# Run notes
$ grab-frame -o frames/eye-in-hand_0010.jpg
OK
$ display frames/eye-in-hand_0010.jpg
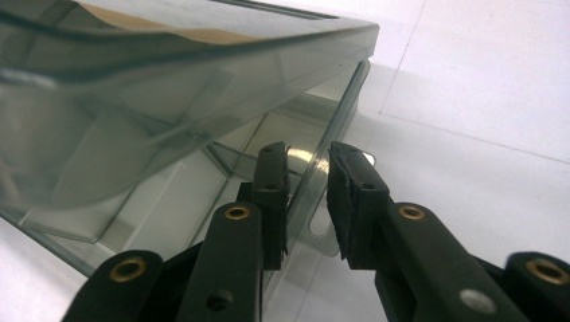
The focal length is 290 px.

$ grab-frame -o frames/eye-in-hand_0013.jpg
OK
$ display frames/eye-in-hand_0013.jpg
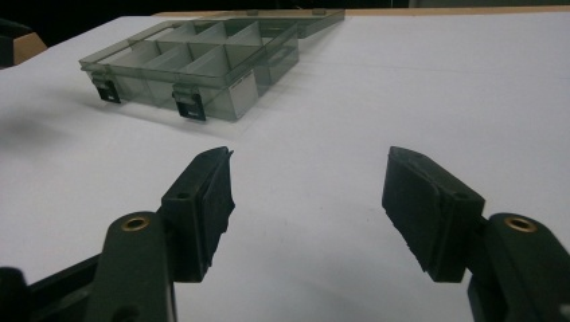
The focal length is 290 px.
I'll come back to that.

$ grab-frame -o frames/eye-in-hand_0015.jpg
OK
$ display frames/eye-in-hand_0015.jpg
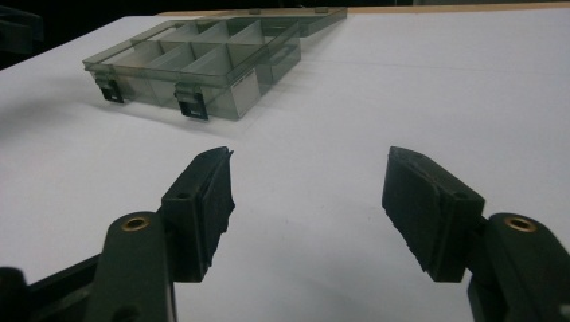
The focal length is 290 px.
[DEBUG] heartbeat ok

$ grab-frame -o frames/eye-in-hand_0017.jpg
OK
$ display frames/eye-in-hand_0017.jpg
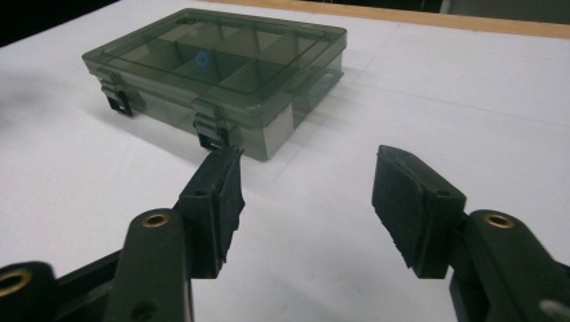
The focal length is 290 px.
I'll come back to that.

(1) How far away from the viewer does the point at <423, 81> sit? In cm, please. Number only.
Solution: 26.3
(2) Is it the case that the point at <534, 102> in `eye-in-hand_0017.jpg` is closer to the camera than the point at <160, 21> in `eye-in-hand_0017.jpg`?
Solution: Yes.
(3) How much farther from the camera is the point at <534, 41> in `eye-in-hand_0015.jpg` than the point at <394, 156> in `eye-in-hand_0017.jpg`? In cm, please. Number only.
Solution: 18.2
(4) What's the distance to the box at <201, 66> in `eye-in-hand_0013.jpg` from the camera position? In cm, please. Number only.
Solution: 25.9
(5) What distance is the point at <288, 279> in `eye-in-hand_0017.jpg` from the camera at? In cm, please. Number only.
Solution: 14.8
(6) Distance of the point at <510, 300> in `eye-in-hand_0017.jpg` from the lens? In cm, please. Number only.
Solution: 4.9
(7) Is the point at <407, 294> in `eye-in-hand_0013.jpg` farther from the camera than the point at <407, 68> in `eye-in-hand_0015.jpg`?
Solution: No.
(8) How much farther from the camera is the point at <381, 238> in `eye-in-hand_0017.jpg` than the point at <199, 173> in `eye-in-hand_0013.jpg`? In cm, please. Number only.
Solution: 7.8
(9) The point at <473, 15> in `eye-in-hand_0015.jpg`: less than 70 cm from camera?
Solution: Yes.
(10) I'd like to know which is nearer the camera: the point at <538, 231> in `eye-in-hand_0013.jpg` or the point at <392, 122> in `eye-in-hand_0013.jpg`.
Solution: point at <538, 231> in `eye-in-hand_0013.jpg`
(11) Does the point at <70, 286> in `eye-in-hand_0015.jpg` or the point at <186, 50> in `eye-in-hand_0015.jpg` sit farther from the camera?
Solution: point at <186, 50> in `eye-in-hand_0015.jpg`
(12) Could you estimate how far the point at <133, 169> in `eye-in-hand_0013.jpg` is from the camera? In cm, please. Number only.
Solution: 21.9
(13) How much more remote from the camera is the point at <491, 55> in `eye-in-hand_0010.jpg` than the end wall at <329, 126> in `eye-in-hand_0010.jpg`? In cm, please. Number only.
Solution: 6.6
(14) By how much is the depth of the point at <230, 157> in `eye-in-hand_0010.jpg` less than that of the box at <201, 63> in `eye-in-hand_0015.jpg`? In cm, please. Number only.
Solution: 11.6
